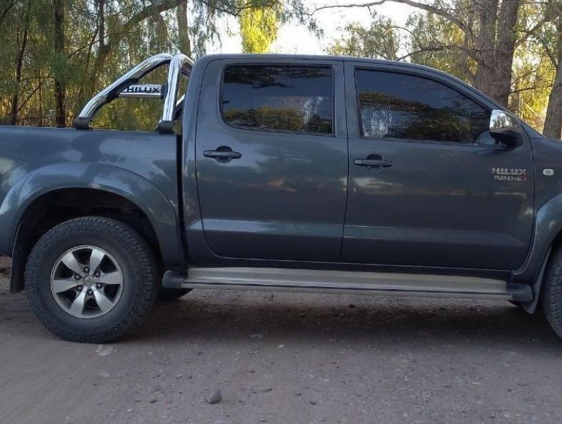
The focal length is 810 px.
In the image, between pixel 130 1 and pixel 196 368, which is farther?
pixel 130 1

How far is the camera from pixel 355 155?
19.0ft

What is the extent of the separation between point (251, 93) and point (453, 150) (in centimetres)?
155

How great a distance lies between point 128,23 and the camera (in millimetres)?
16390

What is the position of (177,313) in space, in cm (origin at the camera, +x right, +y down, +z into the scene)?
(-93, 91, 729)

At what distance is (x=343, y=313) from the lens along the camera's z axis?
7335 millimetres

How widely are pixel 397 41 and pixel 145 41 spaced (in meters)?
6.18

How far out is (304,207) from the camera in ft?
19.0

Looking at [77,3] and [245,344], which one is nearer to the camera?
[245,344]

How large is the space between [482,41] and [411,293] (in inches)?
496

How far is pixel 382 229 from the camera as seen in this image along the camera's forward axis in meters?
5.76

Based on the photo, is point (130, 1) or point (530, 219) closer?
point (530, 219)

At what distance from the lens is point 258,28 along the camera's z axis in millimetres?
18947

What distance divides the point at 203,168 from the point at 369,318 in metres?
2.21

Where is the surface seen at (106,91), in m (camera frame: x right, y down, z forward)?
(-1.40, -0.97, 6.53)

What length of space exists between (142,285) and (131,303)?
0.48ft

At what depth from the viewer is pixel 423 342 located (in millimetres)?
6112

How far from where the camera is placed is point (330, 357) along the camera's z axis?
18.5 feet

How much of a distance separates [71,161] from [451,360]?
306cm

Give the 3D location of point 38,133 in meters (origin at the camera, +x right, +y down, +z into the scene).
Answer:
(-1.77, -0.57, 5.99)

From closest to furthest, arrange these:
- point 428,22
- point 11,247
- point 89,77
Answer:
point 11,247 < point 89,77 < point 428,22

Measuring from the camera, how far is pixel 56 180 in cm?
587

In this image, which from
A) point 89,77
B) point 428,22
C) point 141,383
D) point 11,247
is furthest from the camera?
point 428,22
